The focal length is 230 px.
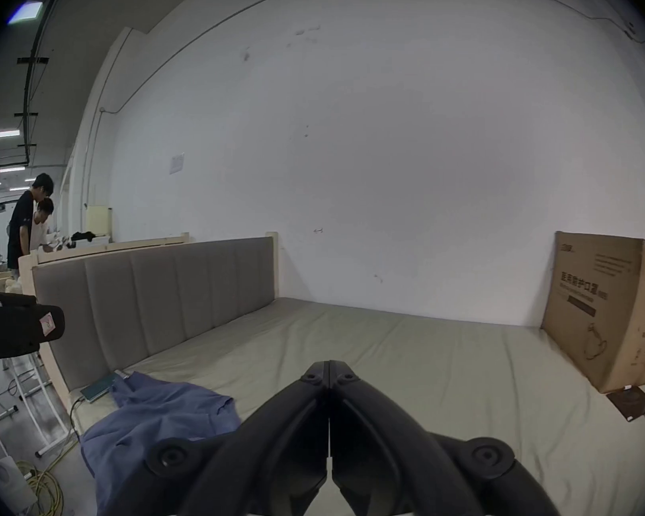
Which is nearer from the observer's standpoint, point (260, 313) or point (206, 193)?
point (260, 313)

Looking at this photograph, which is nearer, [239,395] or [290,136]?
[239,395]

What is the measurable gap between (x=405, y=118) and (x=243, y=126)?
1.02 meters

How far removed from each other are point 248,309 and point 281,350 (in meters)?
0.42

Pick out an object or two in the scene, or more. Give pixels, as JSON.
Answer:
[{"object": "cardboard box", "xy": [615, 309]}]

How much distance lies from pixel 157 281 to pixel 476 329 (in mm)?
1268

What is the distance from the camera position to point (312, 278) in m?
1.24

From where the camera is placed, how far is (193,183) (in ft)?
5.07

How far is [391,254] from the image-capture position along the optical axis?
1.06 m

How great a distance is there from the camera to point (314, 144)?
1144 millimetres

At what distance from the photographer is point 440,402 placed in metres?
0.43

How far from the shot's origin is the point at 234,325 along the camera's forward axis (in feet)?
2.87

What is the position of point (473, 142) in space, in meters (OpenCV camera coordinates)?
(0.708, -0.561, 0.830)

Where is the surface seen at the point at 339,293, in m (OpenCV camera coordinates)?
(0.089, 0.186, 1.184)

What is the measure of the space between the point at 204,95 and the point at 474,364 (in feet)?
8.01

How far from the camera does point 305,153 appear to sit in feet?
3.84

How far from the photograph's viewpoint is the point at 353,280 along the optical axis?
1.15 m

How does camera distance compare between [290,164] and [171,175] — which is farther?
[171,175]
